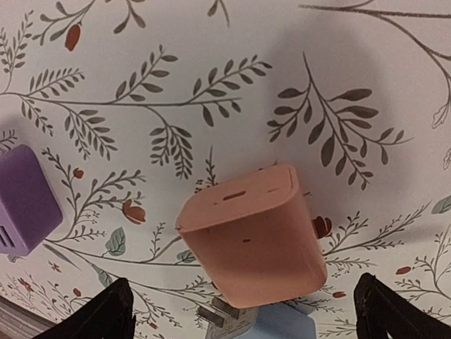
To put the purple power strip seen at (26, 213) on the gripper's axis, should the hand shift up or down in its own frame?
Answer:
up
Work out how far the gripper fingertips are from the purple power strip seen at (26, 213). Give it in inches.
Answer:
4.2
